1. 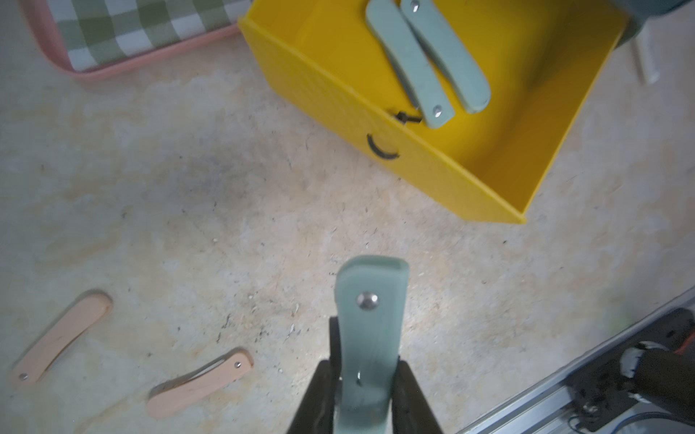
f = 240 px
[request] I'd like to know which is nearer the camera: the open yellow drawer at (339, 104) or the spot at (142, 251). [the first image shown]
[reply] open yellow drawer at (339, 104)
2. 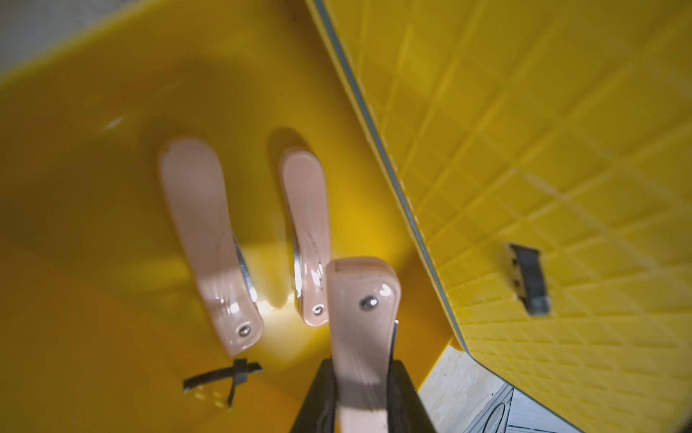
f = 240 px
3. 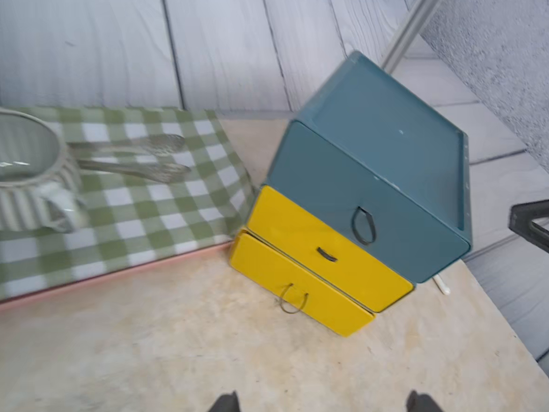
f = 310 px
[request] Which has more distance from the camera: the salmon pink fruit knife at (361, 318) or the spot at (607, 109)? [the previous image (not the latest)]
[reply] salmon pink fruit knife at (361, 318)
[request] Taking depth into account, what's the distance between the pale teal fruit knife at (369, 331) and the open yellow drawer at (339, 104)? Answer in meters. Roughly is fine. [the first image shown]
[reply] 0.12
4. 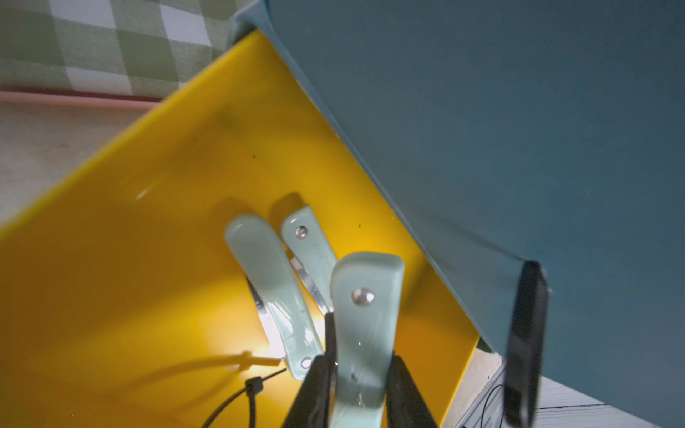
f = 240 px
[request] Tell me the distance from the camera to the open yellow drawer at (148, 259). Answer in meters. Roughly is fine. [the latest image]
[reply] 0.11
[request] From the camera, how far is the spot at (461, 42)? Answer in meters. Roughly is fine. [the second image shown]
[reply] 0.04
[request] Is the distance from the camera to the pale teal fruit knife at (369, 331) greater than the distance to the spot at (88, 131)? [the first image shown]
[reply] no
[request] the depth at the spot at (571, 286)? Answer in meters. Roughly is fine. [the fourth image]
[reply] 0.07
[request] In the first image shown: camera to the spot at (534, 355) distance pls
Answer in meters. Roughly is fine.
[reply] 0.30
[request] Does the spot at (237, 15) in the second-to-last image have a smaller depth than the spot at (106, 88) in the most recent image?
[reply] no
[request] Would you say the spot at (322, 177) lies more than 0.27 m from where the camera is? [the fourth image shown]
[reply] no
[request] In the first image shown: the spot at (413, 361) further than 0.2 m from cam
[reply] yes
